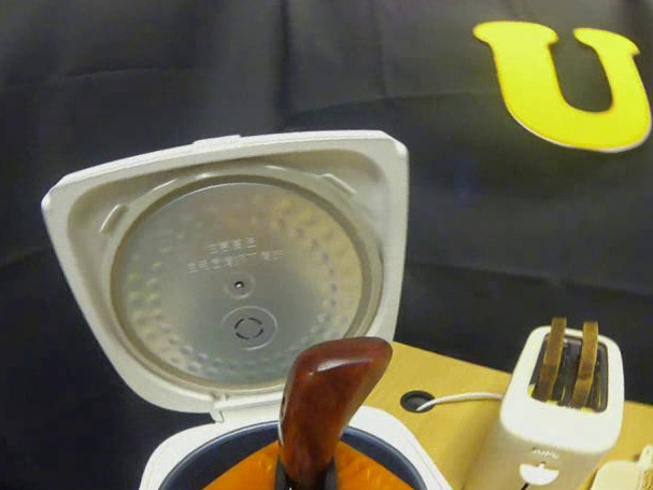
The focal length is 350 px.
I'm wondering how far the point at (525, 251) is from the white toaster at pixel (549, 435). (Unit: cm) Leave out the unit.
48.2
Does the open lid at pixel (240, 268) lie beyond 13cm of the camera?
yes
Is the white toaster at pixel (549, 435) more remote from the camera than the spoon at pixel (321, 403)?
yes
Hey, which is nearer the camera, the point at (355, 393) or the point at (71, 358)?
point at (355, 393)
